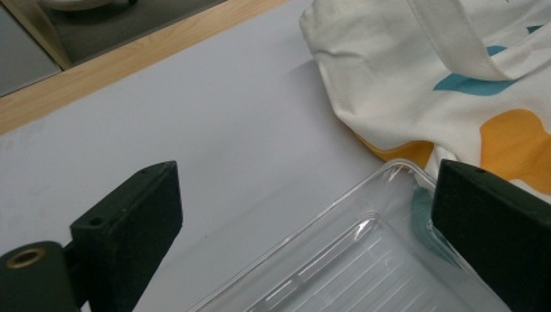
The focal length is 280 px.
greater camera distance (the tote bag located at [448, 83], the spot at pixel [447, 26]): The tote bag located at [448, 83].
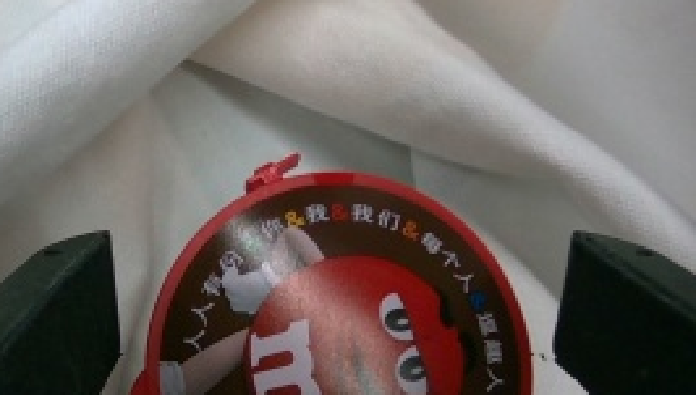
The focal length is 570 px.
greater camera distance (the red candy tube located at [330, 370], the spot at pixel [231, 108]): The spot at pixel [231, 108].
